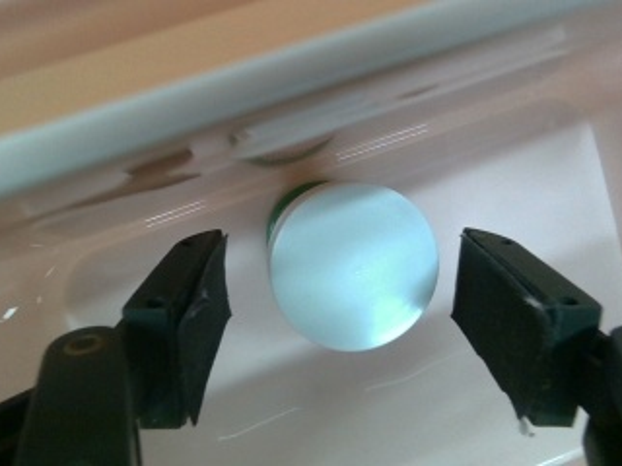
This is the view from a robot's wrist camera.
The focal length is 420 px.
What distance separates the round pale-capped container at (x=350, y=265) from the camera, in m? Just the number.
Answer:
0.098
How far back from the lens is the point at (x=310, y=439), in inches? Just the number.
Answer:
6.3
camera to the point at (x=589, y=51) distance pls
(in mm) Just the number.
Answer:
148
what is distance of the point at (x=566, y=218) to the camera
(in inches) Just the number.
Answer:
6.4
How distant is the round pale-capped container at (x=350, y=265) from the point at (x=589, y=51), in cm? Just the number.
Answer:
12.3
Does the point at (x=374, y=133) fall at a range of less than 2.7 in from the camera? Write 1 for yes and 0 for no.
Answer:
0
